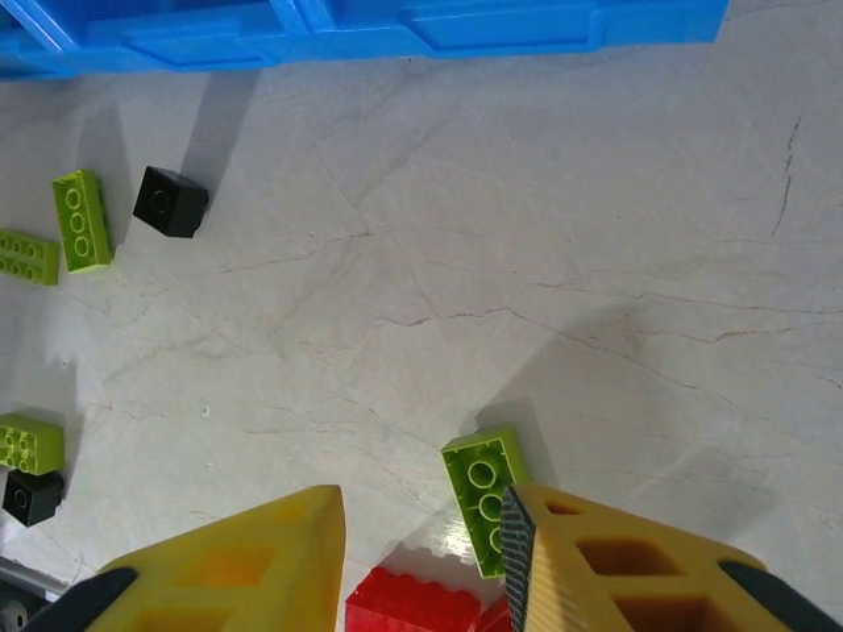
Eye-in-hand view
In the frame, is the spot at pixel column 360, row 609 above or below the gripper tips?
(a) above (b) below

b

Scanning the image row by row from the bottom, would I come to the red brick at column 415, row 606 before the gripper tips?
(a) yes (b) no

a

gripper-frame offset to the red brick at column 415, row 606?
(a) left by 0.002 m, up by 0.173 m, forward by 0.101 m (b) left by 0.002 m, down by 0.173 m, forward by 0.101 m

b

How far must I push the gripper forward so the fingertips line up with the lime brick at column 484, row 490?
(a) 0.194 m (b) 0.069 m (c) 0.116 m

c

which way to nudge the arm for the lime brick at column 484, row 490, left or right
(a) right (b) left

a

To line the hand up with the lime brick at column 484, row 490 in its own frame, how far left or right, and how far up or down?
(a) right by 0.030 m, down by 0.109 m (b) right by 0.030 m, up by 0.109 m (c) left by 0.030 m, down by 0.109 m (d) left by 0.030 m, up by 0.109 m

a

